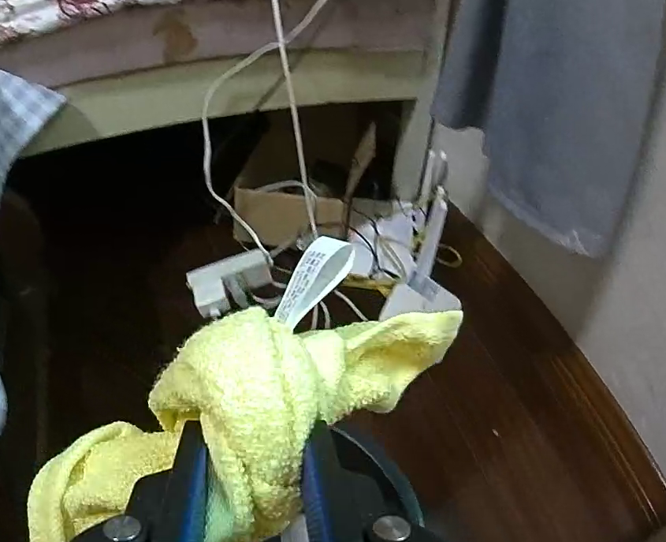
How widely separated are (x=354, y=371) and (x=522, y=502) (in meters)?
0.564

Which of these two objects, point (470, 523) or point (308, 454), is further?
point (470, 523)

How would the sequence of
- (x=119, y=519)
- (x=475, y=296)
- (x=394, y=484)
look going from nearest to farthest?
1. (x=119, y=519)
2. (x=394, y=484)
3. (x=475, y=296)

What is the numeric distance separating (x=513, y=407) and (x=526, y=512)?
0.167 m

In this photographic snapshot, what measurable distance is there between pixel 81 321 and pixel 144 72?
41.1 cm

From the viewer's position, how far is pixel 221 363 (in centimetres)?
11.1

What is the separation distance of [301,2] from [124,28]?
0.252 meters

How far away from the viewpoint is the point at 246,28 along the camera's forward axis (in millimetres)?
628

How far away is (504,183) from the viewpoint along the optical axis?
1.620ft

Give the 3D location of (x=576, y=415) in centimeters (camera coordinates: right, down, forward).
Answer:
(37.6, 20.5, 64.2)

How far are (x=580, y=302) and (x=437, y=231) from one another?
251 mm

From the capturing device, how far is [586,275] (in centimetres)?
63.1

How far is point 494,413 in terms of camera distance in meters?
0.662

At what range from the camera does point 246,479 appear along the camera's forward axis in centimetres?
10.2

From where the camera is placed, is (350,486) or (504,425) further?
(504,425)

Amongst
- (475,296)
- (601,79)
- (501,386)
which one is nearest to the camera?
(601,79)

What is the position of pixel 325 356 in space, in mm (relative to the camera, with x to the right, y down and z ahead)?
(-2, 22, 124)

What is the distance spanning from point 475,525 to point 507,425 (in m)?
0.166

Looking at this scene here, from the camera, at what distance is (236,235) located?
868 millimetres

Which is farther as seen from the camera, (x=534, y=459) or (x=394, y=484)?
(x=534, y=459)

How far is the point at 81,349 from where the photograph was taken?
2.204 feet

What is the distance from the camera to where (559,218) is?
0.435 meters

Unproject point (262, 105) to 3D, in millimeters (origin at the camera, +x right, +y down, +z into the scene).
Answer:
(-105, -263, 727)
